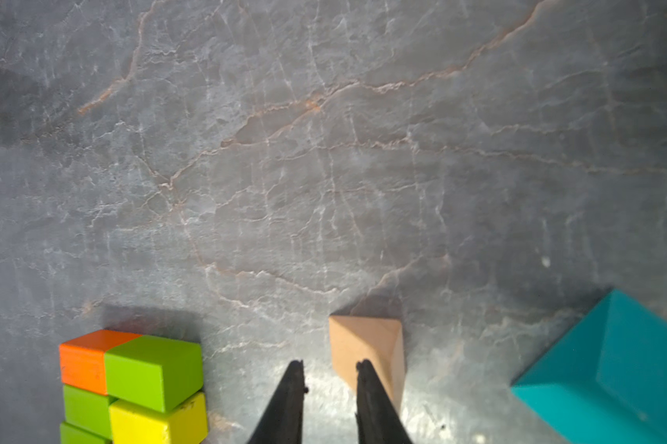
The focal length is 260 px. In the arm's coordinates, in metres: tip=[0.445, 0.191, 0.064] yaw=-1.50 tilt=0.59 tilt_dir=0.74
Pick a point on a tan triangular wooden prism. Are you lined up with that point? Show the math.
Tan triangular wooden prism: pixel (362, 338)
Going straight down, the gripper lands at: (355, 339)
Offset right in the picture ≈ 0.003 m
Offset up in the picture ≈ 0.002 m
Picture right, in the arm's axes = (cos(yaw), sin(yaw)) = (cos(-1.50), sin(-1.50)) = (0.071, -0.997)
Picture up, in the arm's axes = (-sin(yaw), cos(yaw)) = (0.997, 0.071)
Move = offset right × picture right + offset up × picture up = 0.003 × (0.071, -0.997) + 0.002 × (0.997, 0.071) = (0.002, -0.003) m
New position = tip + move = (0.445, 0.191) + (0.002, -0.003) = (0.447, 0.188) m
Distance to move = √(0.002² + (-0.003)²) = 0.004 m
Lined up (within 0.02 m)? 0.004 < 0.02, so yes
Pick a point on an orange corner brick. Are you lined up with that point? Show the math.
Orange corner brick: pixel (80, 353)
Going straight down, the gripper lands at: (355, 339)
Offset right in the picture ≈ -0.210 m
Offset up in the picture ≈ -0.039 m
Picture right, in the arm's axes = (cos(yaw), sin(yaw)) = (cos(-1.50), sin(-1.50)) = (0.071, -0.997)
Picture up, in the arm's axes = (-sin(yaw), cos(yaw)) = (0.997, 0.071)
Move = offset right × picture right + offset up × picture up = -0.210 × (0.071, -0.997) + (-0.039) × (0.997, 0.071) = (-0.054, 0.207) m
New position = tip + move = (0.445, 0.191) + (-0.054, 0.207) = (0.391, 0.398) m
Distance to move = √((-0.054)² + 0.207²) = 0.214 m
Lined up (within 0.02 m)? 0.214 ≥ 0.02, so no
